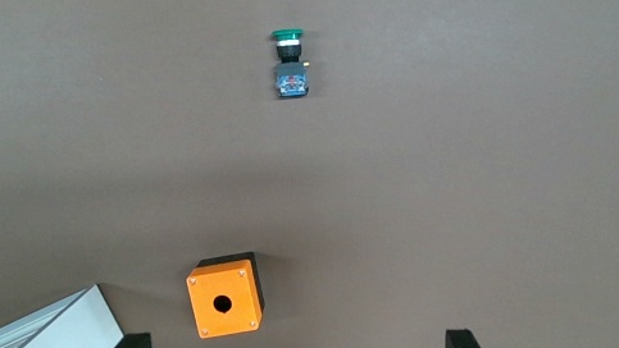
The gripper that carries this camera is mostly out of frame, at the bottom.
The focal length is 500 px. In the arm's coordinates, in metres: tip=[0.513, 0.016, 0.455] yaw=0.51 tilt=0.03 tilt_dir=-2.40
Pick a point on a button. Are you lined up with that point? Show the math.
Button: pixel (288, 63)
Where the gripper would land: (331, 162)
Error right in the picture ≈ -0.048 m
Error up in the picture ≈ 0.120 m
Picture right, in the arm's axes = (cos(yaw), sin(yaw)) = (cos(0.51), sin(0.51)) = (0.873, 0.488)
Picture up, in the arm's axes = (-sin(yaw), cos(yaw)) = (-0.488, 0.873)
Move = error right × picture right + error up × picture up = -0.048 × (0.873, 0.488) + 0.120 × (-0.488, 0.873) = (-0.100, 0.081) m
New position = tip + move = (0.513, 0.016) + (-0.100, 0.081) = (0.413, 0.097) m
Distance to move = √((-0.100)² + 0.081²) = 0.129 m
Lined up (within 0.02 m)? 0.129 ≥ 0.02, so no
